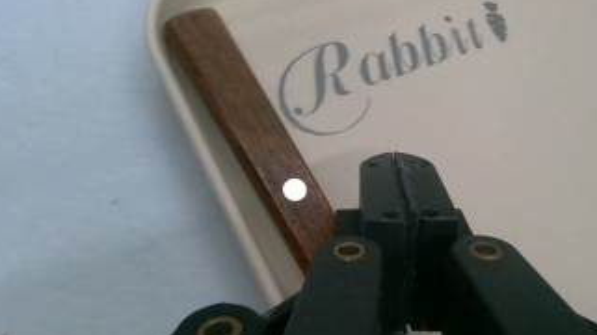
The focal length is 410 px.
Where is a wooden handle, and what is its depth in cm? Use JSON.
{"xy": [199, 40], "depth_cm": 11.1}
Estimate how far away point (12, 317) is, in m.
0.09
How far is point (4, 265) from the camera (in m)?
0.09
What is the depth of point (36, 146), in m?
0.10
